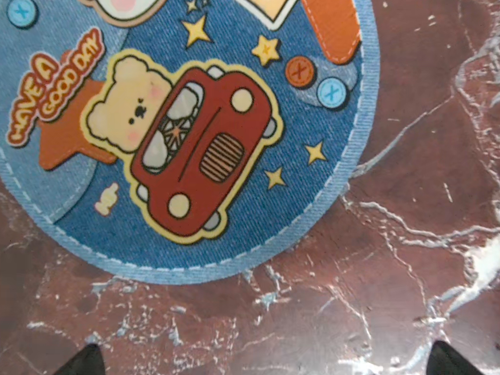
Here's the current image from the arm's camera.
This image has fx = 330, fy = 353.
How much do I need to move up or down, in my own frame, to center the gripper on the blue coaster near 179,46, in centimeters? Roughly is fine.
Up by 7 centimeters
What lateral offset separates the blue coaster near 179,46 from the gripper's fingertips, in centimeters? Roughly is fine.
Left by 4 centimeters
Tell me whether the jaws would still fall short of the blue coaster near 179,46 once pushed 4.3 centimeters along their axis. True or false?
True
